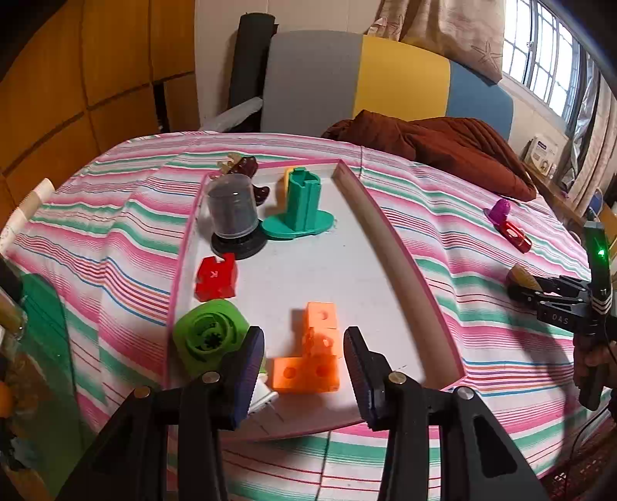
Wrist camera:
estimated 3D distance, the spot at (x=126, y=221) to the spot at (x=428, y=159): 54.4 cm.
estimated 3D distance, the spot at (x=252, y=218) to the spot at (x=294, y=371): 13.0 cm.
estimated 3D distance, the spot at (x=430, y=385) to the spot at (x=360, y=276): 11.0 cm.
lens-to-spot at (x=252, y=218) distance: 19.8 cm.
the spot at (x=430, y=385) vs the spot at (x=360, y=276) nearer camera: The spot at (x=430, y=385).
